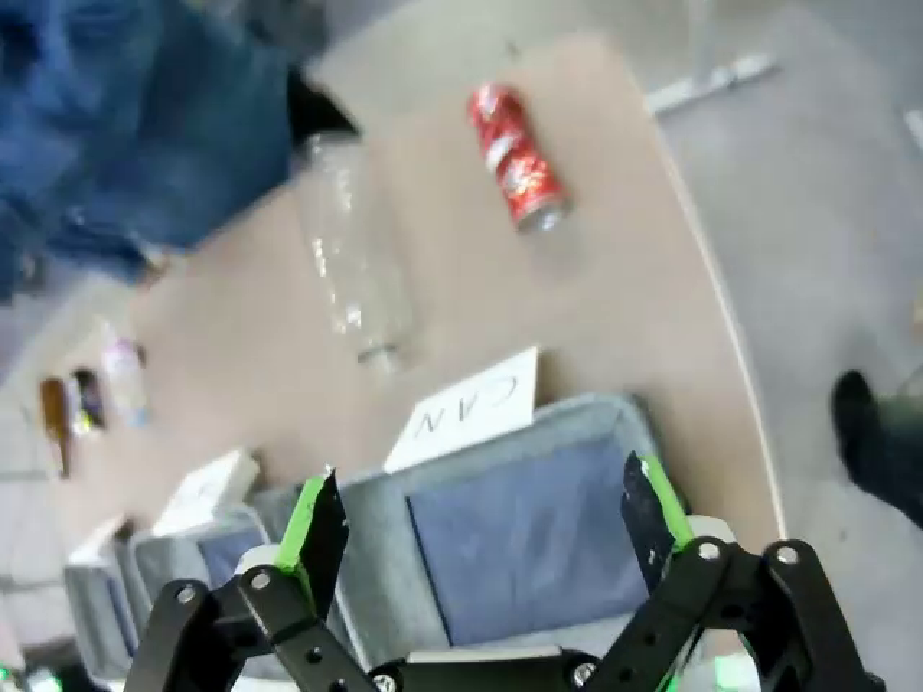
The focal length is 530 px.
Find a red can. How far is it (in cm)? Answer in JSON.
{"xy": [515, 157], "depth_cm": 43.3}
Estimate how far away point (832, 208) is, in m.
1.04
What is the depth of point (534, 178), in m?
0.43
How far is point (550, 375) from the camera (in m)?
0.46
